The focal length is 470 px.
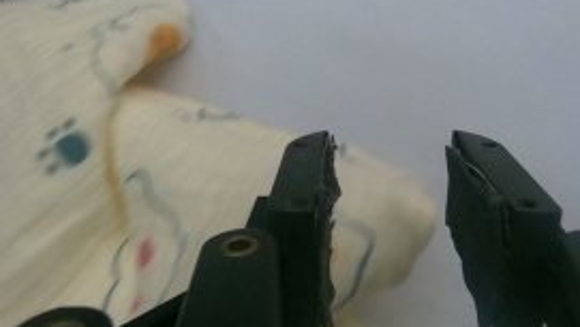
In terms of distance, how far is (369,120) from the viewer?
187 mm

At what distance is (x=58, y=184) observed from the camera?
170 mm

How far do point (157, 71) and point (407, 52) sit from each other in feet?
0.370

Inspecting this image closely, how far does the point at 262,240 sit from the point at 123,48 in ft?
0.509

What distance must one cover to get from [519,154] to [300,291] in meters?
0.131

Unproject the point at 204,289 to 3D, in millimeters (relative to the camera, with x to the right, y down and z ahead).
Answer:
(-11, 16, 63)

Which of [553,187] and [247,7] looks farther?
[247,7]

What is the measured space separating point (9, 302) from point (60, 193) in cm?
3.7

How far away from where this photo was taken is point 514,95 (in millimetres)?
185

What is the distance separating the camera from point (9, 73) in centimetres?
19.0

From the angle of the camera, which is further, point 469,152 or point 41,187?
point 41,187

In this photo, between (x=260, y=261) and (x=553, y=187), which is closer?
(x=260, y=261)

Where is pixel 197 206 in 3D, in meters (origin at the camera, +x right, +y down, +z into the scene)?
(-0.028, 0.013, 0.152)

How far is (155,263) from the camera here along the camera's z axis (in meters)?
0.144

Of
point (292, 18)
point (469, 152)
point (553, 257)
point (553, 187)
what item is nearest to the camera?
point (553, 257)

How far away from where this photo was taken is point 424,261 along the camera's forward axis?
0.157 metres

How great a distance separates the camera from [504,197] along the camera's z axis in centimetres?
7.3

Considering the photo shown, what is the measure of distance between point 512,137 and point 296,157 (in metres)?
0.119

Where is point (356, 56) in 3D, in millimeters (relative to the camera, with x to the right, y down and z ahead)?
(30, -48, 205)

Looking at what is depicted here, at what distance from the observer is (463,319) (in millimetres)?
147

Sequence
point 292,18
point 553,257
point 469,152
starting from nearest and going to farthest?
point 553,257 < point 469,152 < point 292,18

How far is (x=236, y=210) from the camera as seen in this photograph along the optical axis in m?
0.146
